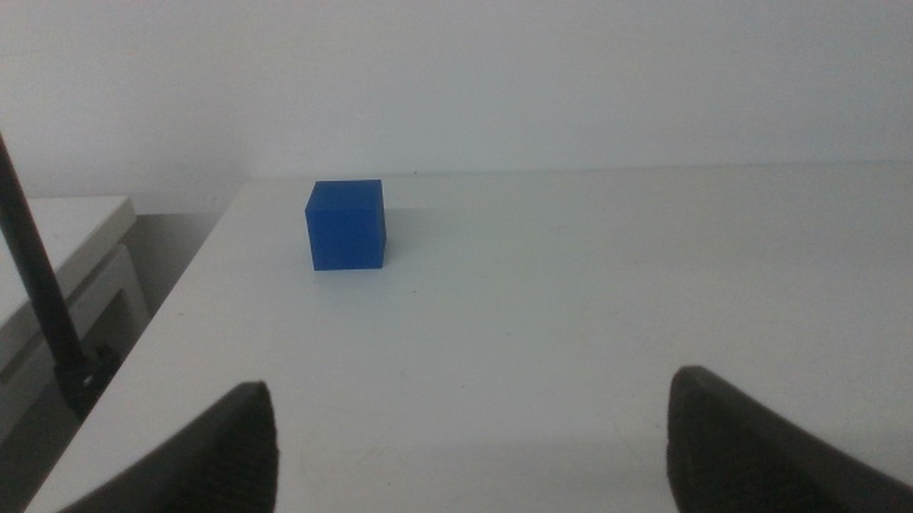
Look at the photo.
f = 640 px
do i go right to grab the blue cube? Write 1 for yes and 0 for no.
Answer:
0
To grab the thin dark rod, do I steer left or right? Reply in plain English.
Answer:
From the hand's current position, the thin dark rod is to the left.
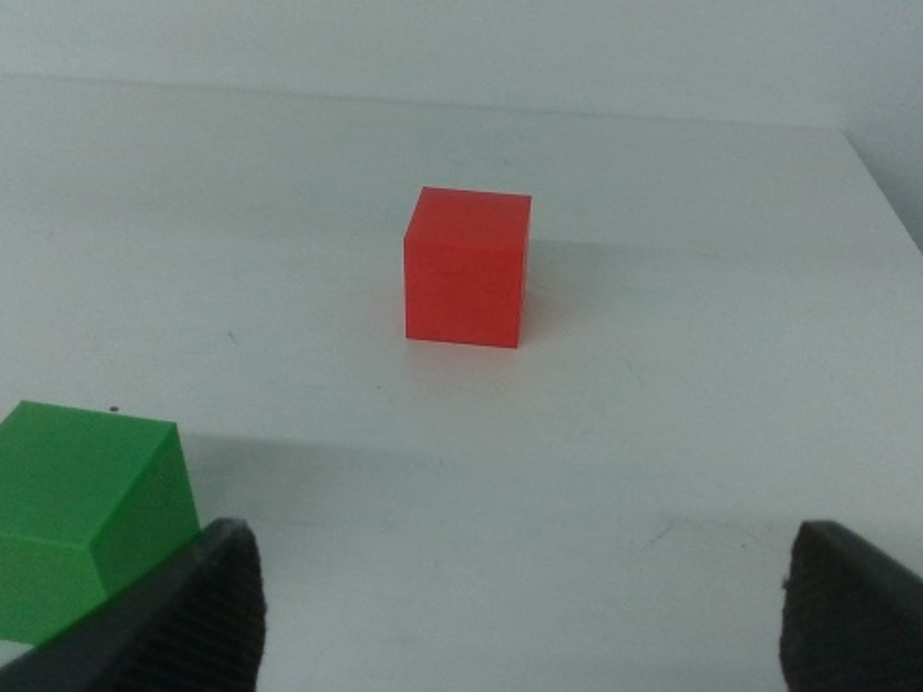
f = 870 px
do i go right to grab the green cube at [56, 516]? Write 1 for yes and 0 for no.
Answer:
0
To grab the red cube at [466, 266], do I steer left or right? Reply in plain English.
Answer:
From the hand's current position, the red cube at [466, 266] is to the left.
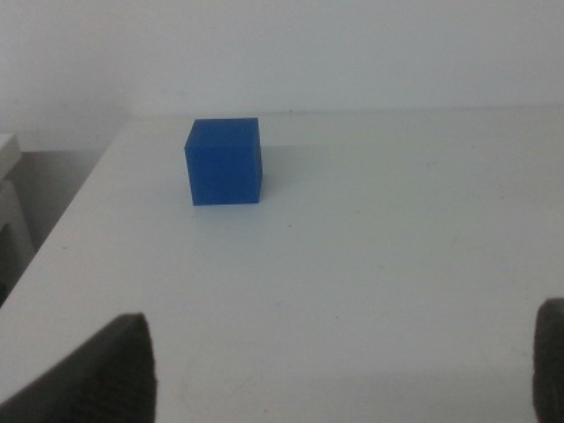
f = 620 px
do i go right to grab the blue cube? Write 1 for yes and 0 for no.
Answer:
0
